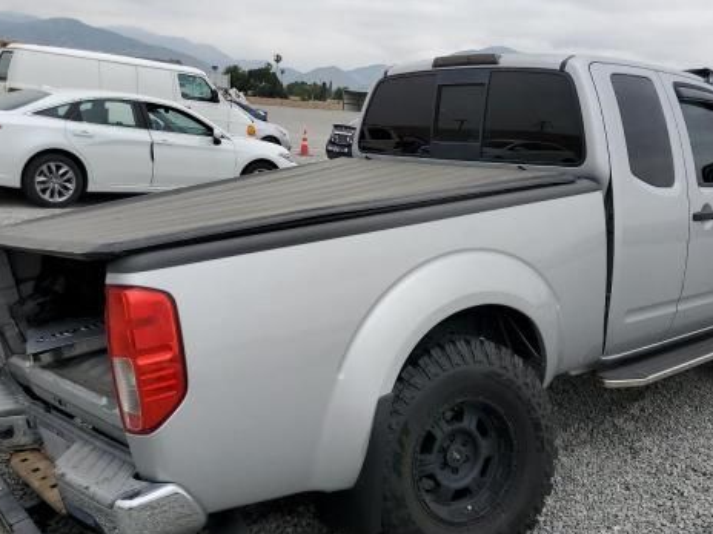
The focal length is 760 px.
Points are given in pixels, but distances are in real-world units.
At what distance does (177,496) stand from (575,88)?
237 centimetres

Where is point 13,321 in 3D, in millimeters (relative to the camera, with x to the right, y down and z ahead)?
(-1379, 222, 3134)

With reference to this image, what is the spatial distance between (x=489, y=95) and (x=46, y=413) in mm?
2407

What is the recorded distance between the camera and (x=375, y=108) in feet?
14.7

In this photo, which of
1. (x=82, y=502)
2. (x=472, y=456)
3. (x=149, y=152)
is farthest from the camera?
(x=149, y=152)

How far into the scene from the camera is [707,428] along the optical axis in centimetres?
407

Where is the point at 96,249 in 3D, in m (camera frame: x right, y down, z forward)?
(-0.70, -0.05, 2.09)

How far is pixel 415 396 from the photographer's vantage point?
248cm

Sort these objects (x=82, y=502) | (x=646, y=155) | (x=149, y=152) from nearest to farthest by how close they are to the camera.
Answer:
(x=82, y=502), (x=646, y=155), (x=149, y=152)

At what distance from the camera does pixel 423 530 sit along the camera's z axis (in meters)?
2.52

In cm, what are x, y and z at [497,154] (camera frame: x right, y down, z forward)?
(67, -54, 366)

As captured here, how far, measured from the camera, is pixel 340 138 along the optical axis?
55.3 feet

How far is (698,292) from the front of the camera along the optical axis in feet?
12.3

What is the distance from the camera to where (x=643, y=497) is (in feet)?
10.7

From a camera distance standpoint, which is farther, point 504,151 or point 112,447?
point 504,151

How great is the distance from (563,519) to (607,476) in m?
0.52

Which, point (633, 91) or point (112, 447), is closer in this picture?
point (112, 447)

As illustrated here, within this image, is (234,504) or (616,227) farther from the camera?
(616,227)

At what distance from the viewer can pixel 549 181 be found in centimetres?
303

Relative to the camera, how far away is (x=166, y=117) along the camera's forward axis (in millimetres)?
10669

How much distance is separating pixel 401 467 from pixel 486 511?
0.46 meters

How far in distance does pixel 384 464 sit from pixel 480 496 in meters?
0.52

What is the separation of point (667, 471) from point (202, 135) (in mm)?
8679
